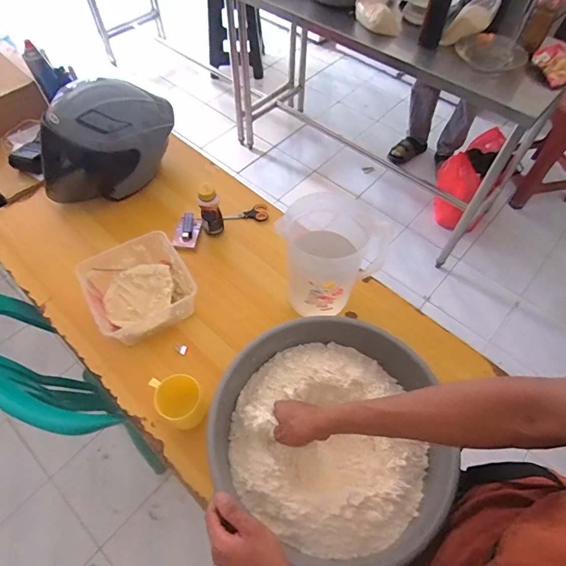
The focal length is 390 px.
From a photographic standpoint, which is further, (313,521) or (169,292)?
(169,292)

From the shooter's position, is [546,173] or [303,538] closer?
[303,538]

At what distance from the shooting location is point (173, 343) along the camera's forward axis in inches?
32.86

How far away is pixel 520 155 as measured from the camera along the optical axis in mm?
2172

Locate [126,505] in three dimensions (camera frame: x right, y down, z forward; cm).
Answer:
(-52.6, 74.7, 131.0)

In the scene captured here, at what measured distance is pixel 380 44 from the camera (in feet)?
4.40

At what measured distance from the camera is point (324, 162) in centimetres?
228.1

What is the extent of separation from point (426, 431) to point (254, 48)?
2.54 meters

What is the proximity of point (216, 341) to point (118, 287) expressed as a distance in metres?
0.24

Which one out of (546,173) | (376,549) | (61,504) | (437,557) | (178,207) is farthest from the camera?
(546,173)

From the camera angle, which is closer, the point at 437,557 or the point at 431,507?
the point at 437,557

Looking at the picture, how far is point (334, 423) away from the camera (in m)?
0.52

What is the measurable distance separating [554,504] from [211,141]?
222.6cm

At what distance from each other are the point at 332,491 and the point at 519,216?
6.558 ft

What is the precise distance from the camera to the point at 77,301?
0.88 metres

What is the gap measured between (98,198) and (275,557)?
0.90 m

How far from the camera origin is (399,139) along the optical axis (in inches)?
84.96

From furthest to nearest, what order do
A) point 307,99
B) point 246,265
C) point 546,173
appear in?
point 307,99 > point 546,173 > point 246,265

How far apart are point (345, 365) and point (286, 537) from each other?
0.915ft

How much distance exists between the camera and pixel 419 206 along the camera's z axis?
2.12 meters

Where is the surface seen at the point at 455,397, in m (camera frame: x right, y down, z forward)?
(0.191, 0.126, 0.432)

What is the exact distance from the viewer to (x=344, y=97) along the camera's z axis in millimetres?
2350

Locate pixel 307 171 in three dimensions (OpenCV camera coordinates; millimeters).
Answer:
(140, -627, 2202)
